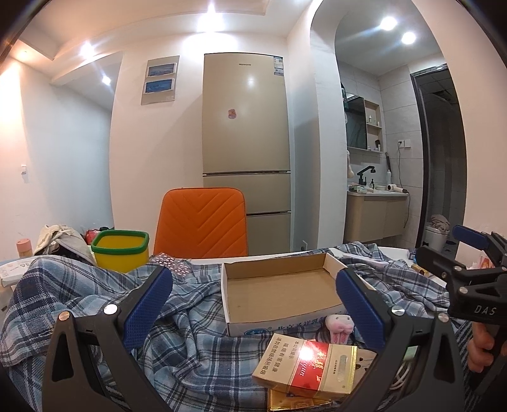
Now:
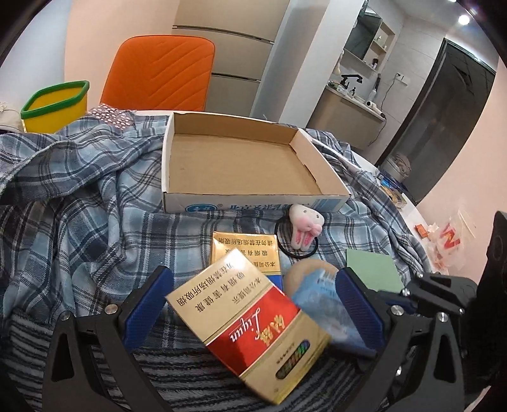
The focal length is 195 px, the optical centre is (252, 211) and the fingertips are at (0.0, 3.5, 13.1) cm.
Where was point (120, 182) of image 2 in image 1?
[191, 317]
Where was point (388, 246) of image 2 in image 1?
[424, 314]
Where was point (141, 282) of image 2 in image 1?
[213, 381]
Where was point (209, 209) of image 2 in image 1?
[262, 332]
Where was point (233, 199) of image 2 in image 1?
[279, 322]
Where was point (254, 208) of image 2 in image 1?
[297, 325]
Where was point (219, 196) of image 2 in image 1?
[268, 322]
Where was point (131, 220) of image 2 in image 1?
[204, 342]
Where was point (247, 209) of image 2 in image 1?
[291, 327]
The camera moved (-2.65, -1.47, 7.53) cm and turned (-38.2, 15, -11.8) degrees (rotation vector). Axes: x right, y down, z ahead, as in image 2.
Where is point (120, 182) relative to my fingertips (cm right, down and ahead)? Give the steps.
In image 1: (191, 317)
Lens distortion: too large to triangulate
Estimated depth ≈ 18.7 cm
Right of the camera ≈ -15.4 cm
Down from the camera ≈ -3.4 cm
Offset = (right, down, depth) - fingertips = (-15.4, -3.4, 18.7) - (0.0, 3.5, 13.1) = (-15.4, -6.9, 5.6) cm
Between the fingers? no
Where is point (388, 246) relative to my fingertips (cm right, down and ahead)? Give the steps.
In image 1: (424, 314)
Lens distortion: too large to triangulate
Estimated depth ≈ 24.7 cm
Right of the camera ≈ 21.3 cm
Down from the camera ≈ 5.4 cm
Offset = (right, down, depth) - fingertips = (21.3, 5.4, 24.7) - (0.0, 3.5, 13.1) = (21.3, 1.9, 11.6) cm
Between the fingers? no
